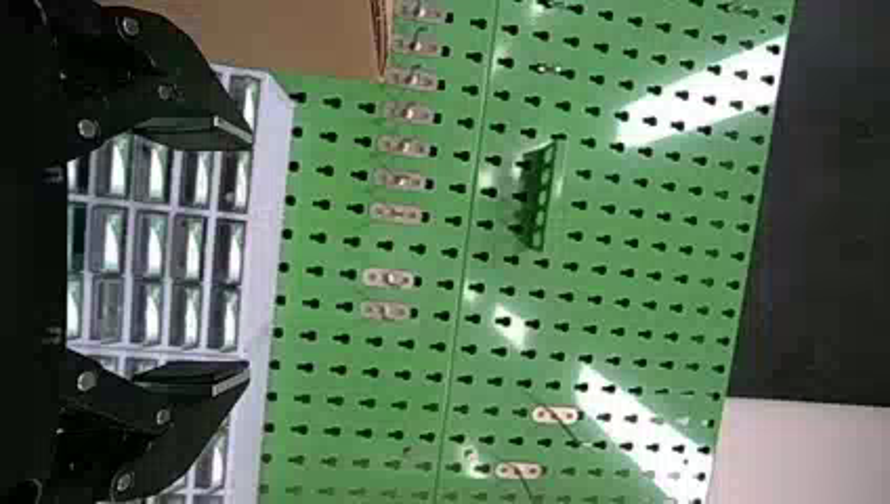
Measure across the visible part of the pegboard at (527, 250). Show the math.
Actual size ≈ 78.3 cm
Edge pixels: (284, 238), (745, 262)
Apparent size = √((745 - 284)² + (262 - 238)²) = 462 px
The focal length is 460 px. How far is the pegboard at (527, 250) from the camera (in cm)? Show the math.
Distance from the camera = focal length · actual size / apparent size = 460 · 78.3 / 462 = 78.0 cm
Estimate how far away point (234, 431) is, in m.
0.555
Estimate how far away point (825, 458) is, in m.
0.981
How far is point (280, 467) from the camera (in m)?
0.722
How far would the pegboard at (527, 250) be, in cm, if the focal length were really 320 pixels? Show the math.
Distance from the camera = focal length · actual size / apparent size = 320 · 78.3 / 462 = 54.2 cm
